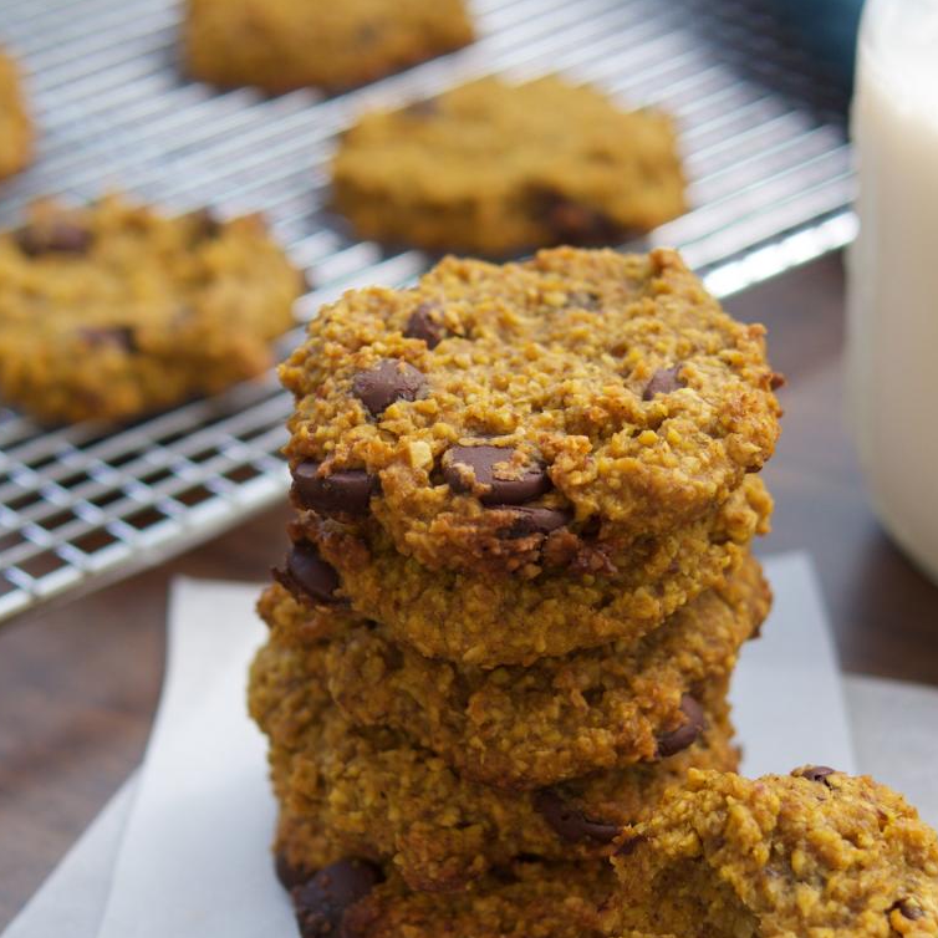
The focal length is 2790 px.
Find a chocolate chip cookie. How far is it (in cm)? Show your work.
Position in the image: (536, 697)
Opposite edges: (332, 693), (725, 674)
Size in pixels = √((725 − 332)² + (693 − 674)²) = 393 px
Physical size ≈ 5.3 cm
Depth = focal length × physical size ÷ size in pixels = 2790 × 5.3 ÷ 393 = 37.6 cm
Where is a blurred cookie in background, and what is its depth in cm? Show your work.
Position in the image: (508, 169)
Opposite edges: (332, 173), (679, 163)
Size in pixels = √((679 − 332)² + (173 − 163)²) = 347 px
Physical size ≈ 6.9 cm
Depth = focal length × physical size ÷ size in pixels = 2790 × 6.9 ÷ 347 = 55.5 cm
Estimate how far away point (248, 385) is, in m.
0.521
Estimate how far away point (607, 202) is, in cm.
54.6
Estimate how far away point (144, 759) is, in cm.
43.7
